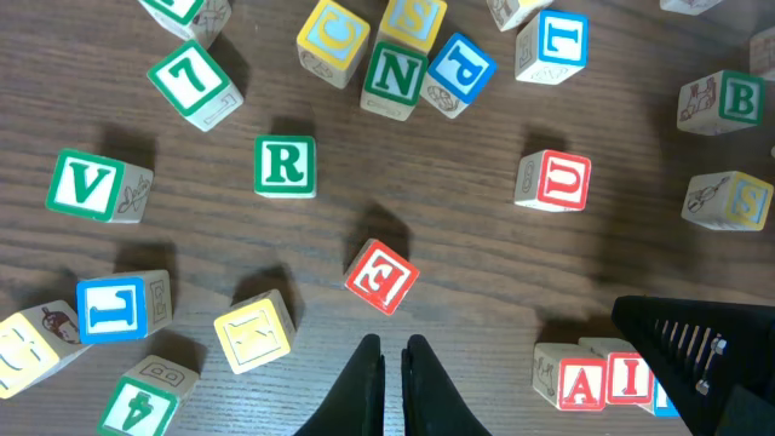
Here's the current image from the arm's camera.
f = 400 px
2 centimeters of clearance, enough for the red-faced block located at <380, 276>?
no
camera to the yellow block located at <409, 24> distance pls
Roughly is fine.
21 centimeters.
How far into the scene is the red-faced block located at <380, 276>, counting from the camera? Roughly is fine.
About 21 centimeters.
